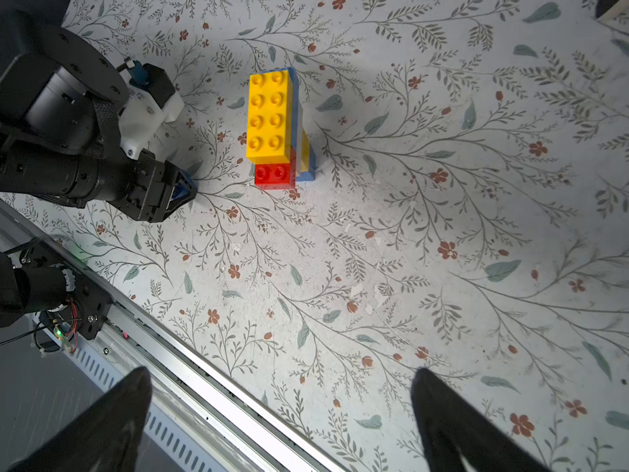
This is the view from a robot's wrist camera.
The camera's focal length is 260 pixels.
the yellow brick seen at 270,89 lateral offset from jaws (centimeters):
1.3 left
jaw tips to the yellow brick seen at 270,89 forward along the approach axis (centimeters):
16.9
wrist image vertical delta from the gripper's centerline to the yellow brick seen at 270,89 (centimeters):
8.8 up
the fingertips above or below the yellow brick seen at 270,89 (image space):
below
